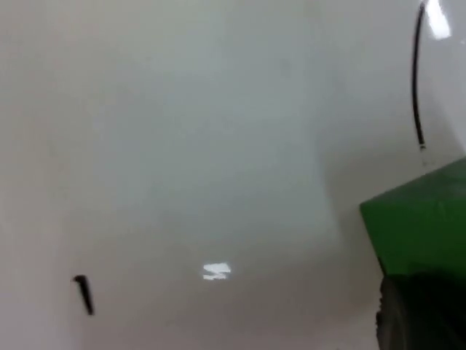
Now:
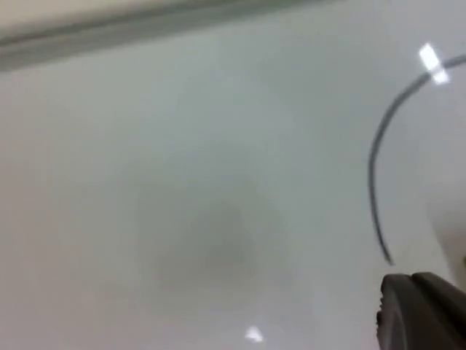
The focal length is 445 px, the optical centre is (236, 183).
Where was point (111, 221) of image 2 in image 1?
[23, 17]
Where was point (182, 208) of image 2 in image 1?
[136, 19]
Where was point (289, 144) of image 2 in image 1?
out of view
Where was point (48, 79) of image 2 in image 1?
out of view
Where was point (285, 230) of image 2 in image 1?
[283, 80]
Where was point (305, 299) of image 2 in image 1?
[300, 177]
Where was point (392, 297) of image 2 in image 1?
on the gripper
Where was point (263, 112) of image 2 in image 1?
out of view
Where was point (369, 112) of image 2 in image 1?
out of view
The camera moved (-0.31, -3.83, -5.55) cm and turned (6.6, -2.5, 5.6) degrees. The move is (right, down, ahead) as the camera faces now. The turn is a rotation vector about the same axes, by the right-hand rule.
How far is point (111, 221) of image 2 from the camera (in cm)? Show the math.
In image 1: (23, 17)
Lens distortion: small
Without the rotation = (23, 17) rotated by (-6.6, 2.5, -5.6) degrees = (41, 95)
Shift in y = 95 − 221 = -126 px
Pixels from centre = 95 − 183 = -88 px
Depth = (focal length × move down − pixels from centre × move ahead) / shift = (445 × (-3.83) − (-88) × (-5.55)) / (-126) = (-1704.35 − 488.4) / (-126) = -2192.75 / (-126) = 17.4 cm
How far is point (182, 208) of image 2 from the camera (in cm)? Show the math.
In image 1: (136, 19)
Lens distortion: small
Without the rotation = (136, 19) rotated by (-6.6, 2.5, -5.6) degrees = (147, 85)
Shift in y = 85 − 208 = -123 px
Pixels from centre = 85 − 183 = -98 px
Depth = (focal length × move down − pixels from centre × move ahead) / shift = (445 × (-3.83) − (-98) × (-5.55)) / (-123) = (-1704.35 − 543.9) / (-123) = -2248.25 / (-123) = 18.3 cm
